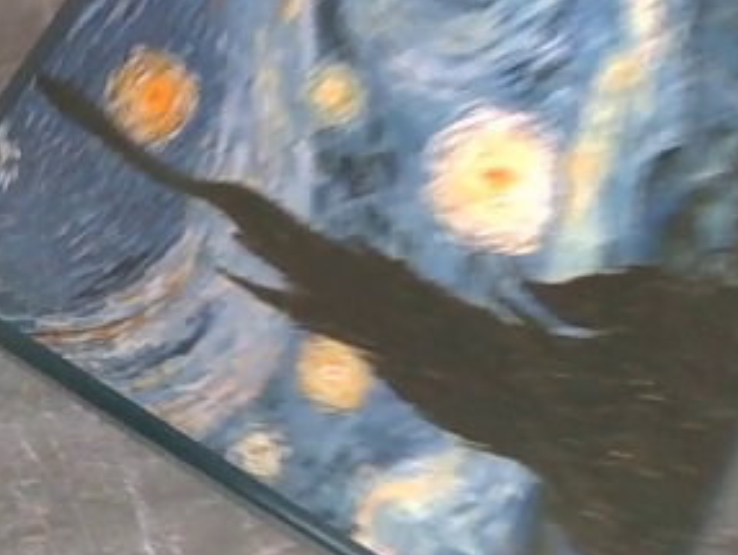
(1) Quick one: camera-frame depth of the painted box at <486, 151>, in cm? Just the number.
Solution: 16.1
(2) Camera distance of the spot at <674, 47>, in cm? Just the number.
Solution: 17.7
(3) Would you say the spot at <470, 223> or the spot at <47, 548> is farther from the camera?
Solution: spot at <47, 548>
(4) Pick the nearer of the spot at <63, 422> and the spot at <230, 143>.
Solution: spot at <230, 143>
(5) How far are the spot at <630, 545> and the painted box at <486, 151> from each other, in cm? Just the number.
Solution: 6.5
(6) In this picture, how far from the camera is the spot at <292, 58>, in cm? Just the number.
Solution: 15.0
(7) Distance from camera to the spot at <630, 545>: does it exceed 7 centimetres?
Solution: Yep
